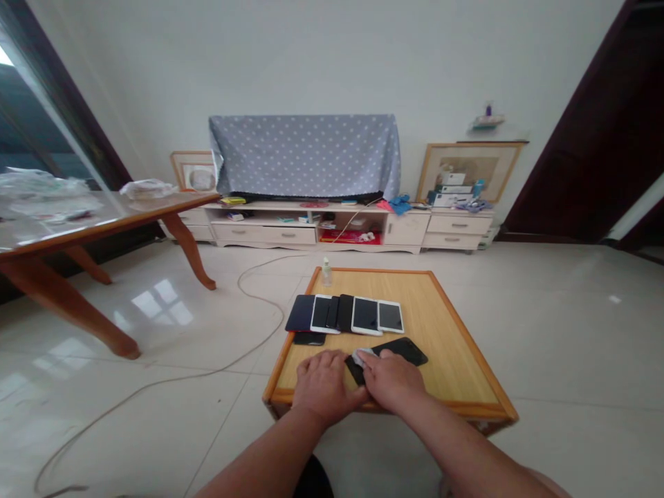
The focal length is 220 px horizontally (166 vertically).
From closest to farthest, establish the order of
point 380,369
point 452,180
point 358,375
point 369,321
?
point 380,369 → point 358,375 → point 369,321 → point 452,180

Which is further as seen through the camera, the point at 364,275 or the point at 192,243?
the point at 192,243

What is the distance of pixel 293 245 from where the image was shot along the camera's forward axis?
1.976m

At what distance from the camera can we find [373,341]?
496 mm

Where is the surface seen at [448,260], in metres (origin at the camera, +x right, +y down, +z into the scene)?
(1.031, 0.137, 1.889)

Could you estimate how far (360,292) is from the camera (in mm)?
668

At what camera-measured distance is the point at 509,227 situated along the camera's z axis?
1.986m

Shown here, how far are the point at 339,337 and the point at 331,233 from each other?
1711 millimetres

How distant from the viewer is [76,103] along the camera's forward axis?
1768mm

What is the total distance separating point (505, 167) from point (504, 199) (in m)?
0.344

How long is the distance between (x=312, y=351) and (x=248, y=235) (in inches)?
68.61

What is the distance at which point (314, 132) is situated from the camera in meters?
1.574

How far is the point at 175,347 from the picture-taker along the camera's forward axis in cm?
105.1

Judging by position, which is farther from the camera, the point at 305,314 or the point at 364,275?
the point at 364,275

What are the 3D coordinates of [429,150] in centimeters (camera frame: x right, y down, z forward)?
(77.4, -101.8, 174.0)

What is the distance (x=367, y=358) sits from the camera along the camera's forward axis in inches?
16.11

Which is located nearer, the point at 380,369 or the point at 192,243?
the point at 380,369

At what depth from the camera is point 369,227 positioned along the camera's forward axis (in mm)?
2025

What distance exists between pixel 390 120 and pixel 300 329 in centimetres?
172.0

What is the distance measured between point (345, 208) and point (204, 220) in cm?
128.1

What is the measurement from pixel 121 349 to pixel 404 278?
1.253 m

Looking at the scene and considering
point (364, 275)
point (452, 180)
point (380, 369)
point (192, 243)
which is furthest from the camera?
point (452, 180)

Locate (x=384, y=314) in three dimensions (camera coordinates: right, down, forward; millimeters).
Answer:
(140, 231, 565)
